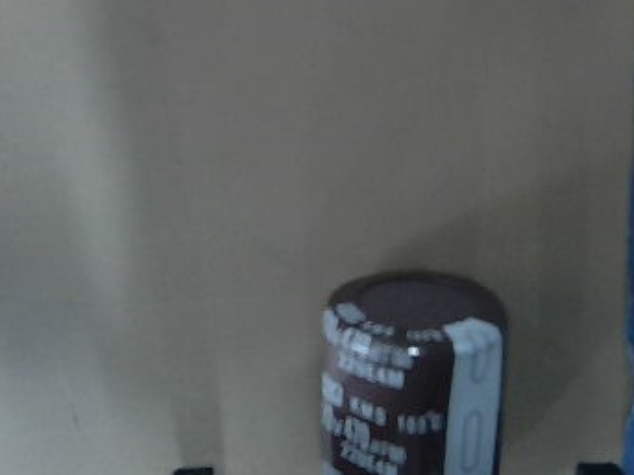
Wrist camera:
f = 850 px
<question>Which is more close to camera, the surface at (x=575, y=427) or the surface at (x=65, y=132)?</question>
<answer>the surface at (x=65, y=132)</answer>
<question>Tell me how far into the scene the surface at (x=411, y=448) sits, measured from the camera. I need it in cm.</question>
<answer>13.2 cm</answer>
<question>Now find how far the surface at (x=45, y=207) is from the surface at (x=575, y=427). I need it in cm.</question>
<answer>10.7 cm</answer>
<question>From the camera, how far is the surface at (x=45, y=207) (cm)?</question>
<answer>14.8 cm</answer>
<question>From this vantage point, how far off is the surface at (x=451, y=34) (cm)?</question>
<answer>13.9 cm</answer>
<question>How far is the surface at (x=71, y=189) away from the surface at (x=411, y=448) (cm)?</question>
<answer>7.1 cm</answer>
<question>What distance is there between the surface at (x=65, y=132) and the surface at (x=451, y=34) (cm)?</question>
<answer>6.6 cm</answer>
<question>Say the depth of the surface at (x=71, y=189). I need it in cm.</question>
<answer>14.7 cm</answer>
